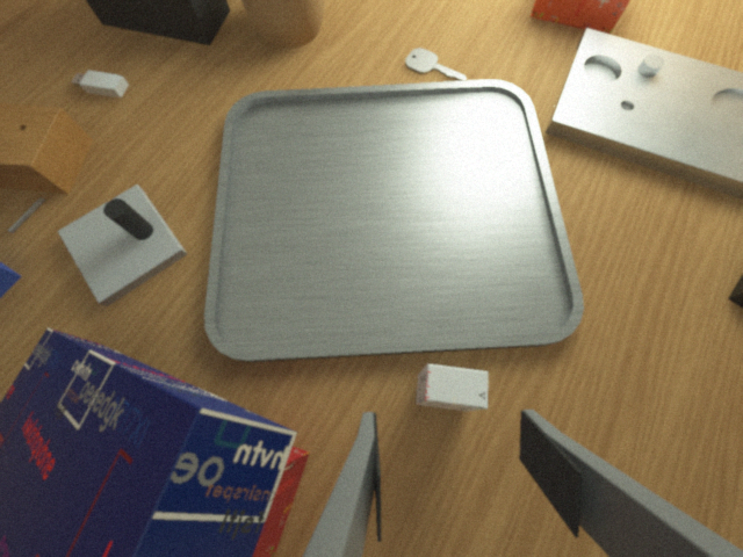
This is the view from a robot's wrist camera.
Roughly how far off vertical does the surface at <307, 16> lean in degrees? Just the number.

8

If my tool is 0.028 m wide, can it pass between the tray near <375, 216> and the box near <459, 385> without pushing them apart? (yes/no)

no

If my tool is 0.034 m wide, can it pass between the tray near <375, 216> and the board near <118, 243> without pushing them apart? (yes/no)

no

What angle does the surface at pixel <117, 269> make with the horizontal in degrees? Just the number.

0

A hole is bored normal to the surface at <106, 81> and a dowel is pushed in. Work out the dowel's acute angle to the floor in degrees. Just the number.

88

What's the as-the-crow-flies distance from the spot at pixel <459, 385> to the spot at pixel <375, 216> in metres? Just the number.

0.151

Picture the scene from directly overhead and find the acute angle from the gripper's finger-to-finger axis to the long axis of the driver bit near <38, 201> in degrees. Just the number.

61

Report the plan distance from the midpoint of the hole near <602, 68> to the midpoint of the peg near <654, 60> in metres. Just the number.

0.039

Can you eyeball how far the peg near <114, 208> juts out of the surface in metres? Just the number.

0.034

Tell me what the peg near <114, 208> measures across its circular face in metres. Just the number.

0.015

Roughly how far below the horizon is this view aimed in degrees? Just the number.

69

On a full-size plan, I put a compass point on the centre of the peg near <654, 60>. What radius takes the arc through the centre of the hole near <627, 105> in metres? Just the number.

0.048

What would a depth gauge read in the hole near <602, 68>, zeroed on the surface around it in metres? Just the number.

0.009

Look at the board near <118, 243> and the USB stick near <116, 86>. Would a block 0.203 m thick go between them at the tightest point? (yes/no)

no

